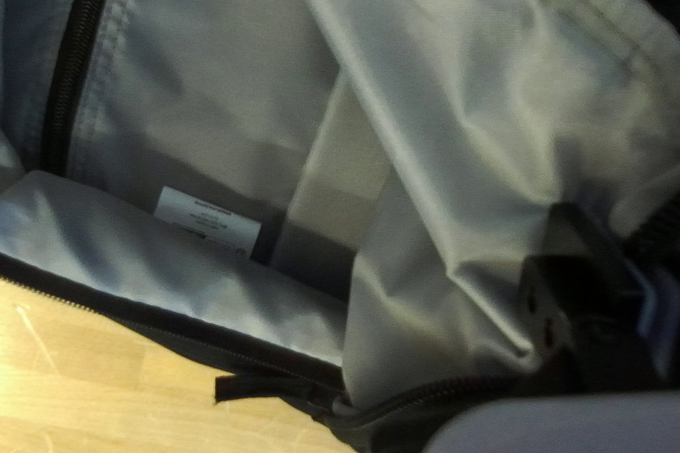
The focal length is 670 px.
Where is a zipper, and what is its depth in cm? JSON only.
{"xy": [72, 61], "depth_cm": 27.1}
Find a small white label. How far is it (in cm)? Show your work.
Location: (225, 229)
Edges: (158, 202), (255, 241)
Apparent size = √((255 - 158)² + (241 - 202)²) = 105 px
Real size ≈ 4.5 cm
Distance = focal length × real size / apparent size = 670 × 4.5 / 105 = 28.7 cm
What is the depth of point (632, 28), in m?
0.144
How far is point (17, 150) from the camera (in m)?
0.276
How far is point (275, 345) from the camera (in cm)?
26.6
